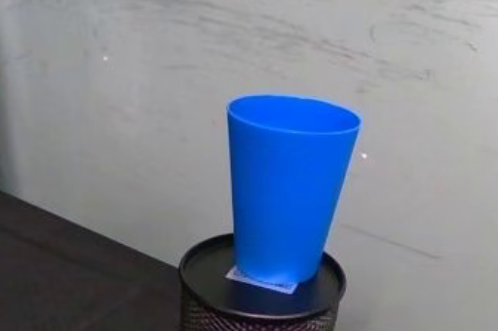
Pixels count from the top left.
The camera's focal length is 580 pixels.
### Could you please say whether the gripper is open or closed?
Can't tell; no gripper is visible

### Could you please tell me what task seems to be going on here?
Possibly picking up or placing a cup

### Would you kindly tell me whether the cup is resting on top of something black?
Yes, it is.

### I'm curious how long the blue cup seen at (288, 186) is. Give it in millimeters. A rough figure will do.
about 99 mm

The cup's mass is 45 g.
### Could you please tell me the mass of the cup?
45 g

### Grasp planning: width of the blue cup seen at (288, 186)? Give it in millimeters. A rough figure will do.
about 51 mm

